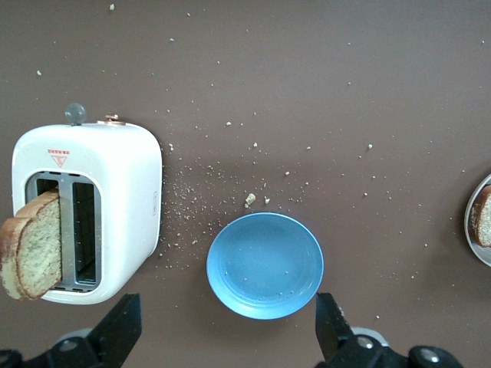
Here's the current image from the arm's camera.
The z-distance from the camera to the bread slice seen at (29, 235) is 303 millimetres.
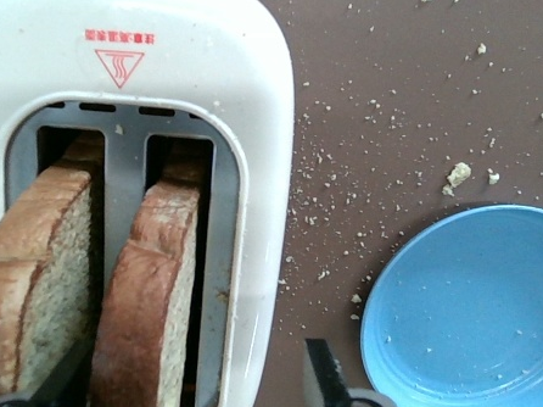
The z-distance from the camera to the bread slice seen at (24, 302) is 128 millimetres.
